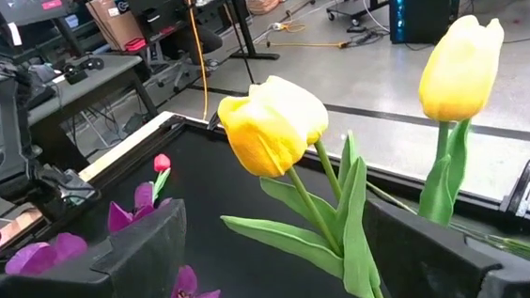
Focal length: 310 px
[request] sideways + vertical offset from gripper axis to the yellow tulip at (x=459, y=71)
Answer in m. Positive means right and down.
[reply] 0.080, -0.045
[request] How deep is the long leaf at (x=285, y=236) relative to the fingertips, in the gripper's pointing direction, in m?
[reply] 0.050
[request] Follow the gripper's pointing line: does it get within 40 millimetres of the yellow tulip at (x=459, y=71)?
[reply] no
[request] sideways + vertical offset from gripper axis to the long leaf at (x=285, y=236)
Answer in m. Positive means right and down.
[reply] 0.008, 0.045
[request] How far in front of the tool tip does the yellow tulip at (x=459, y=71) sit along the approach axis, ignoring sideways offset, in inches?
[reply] 1.6
